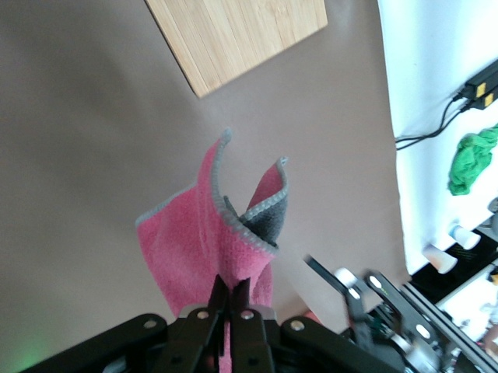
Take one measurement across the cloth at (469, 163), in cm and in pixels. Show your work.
True size ≈ 19.9 cm
Endpoints: (459, 194), (482, 130)
Apparent size = √((482 − 459)² + (194 − 130)²) = 68 px
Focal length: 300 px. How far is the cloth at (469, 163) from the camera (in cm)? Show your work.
Distance = focal length × true size ÷ apparent size = 300 × 19.9 ÷ 68 = 87.8 cm
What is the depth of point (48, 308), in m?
0.534
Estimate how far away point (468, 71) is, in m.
0.690
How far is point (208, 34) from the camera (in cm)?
41.1
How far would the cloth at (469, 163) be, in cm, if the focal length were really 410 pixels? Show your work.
Distance = focal length × true size ÷ apparent size = 410 × 19.9 ÷ 68 = 120.0 cm
